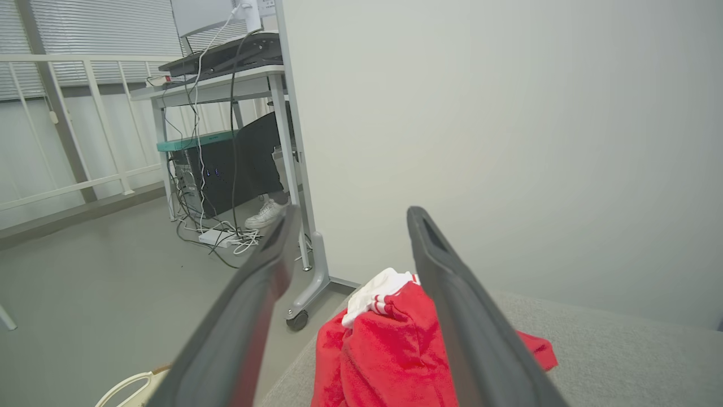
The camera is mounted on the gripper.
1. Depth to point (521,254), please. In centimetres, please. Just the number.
61.9
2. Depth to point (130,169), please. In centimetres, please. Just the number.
220.2
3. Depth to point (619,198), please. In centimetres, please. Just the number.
49.7
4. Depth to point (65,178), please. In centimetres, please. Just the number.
186.2
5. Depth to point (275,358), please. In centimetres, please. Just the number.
75.1
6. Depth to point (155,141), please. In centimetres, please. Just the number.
226.6
